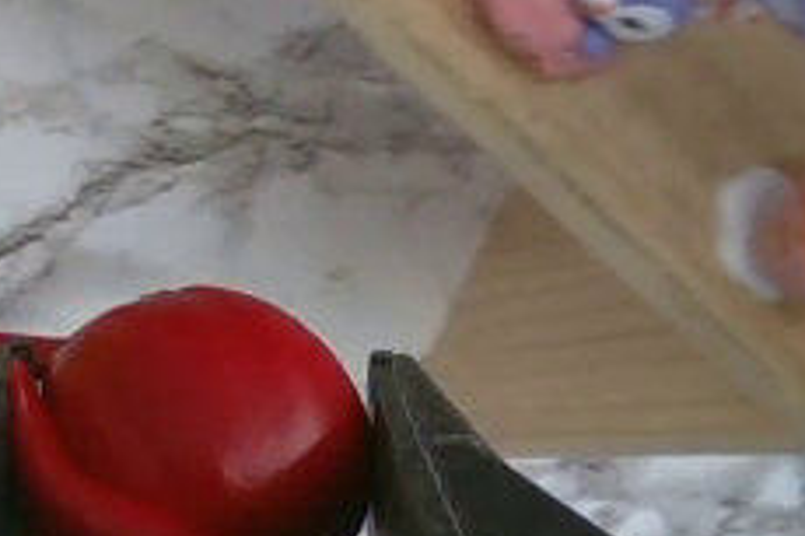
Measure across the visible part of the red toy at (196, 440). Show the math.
Actual size ≈ 3.3 cm
Edges: (25, 528), (341, 368)
Size in pixels = √((341 − 25)² + (528 − 368)²) = 354 px
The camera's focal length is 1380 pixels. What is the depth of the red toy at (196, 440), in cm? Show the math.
Distance from the camera = focal length × actual size ÷ size in pixels = 1380 × 3.3 ÷ 354 = 12.9 cm
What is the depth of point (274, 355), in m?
0.13
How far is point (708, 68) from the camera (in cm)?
40.8
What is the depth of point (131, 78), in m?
0.55
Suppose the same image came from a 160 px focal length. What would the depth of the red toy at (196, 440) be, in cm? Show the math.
Distance from the camera = focal length × actual size ÷ size in pixels = 160 × 3.3 ÷ 354 = 1.5 cm
